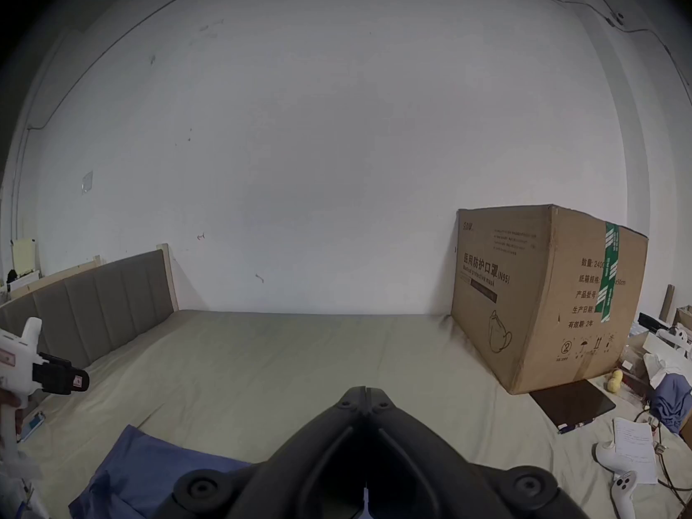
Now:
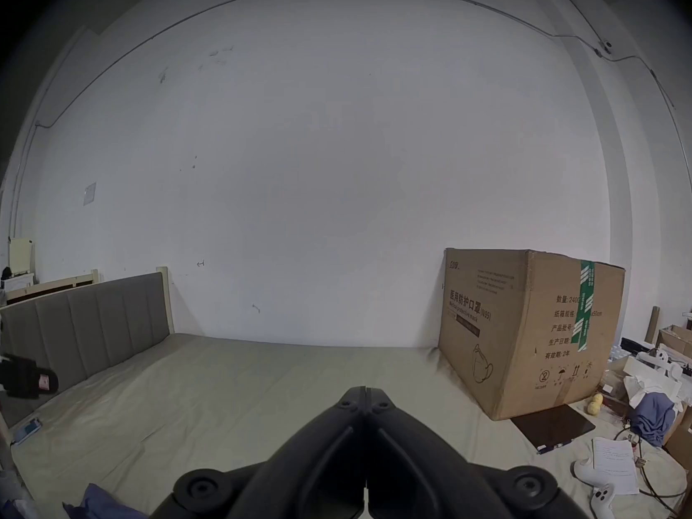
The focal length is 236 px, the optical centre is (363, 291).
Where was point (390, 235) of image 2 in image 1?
[398, 195]
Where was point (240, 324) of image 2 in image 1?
[244, 296]
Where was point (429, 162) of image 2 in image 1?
[438, 119]
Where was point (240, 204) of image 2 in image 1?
[238, 171]
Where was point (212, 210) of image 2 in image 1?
[209, 181]
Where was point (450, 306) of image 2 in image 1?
[464, 270]
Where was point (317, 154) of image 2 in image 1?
[317, 114]
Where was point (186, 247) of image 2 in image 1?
[185, 221]
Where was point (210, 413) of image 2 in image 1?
[210, 390]
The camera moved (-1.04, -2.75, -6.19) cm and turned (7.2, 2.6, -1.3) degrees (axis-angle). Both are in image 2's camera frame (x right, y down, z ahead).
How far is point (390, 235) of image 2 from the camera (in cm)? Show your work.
Same point in image 1: (398, 195)
Lens distortion: small
With the camera's turn undone = (398, 195) rotated by (-7.2, -2.6, 1.3) degrees = (388, 229)
Shift in y = 229 - 235 = -6 px, too small to triangulate
Estimated depth ≈ 106.9 cm
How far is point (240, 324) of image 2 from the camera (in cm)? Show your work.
Same point in image 1: (244, 296)
Lens distortion: too large to triangulate
Estimated depth ≈ 111.6 cm
